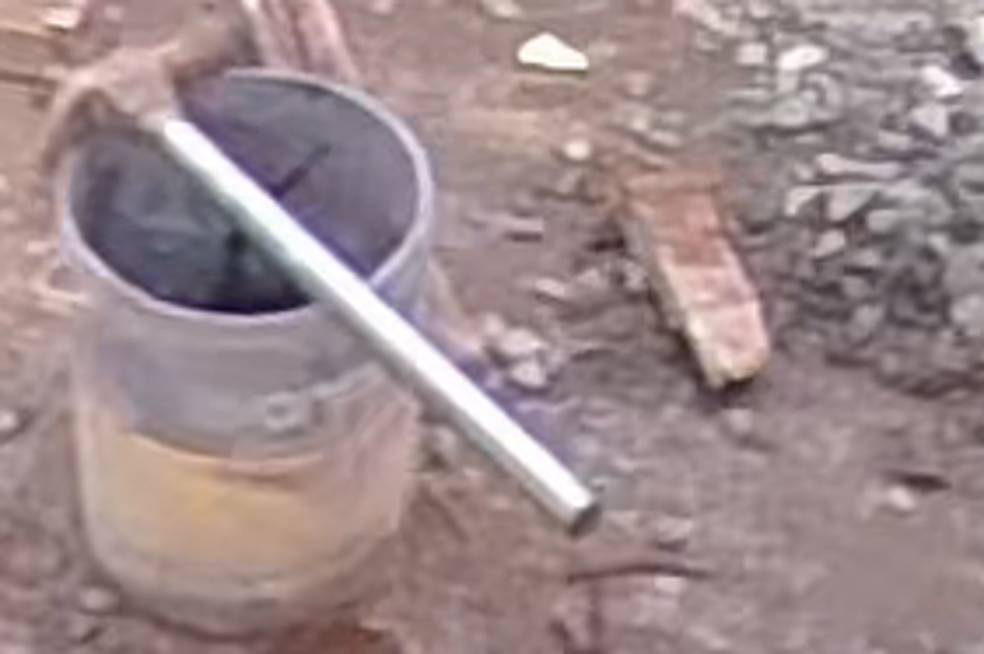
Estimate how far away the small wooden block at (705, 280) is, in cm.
139.9
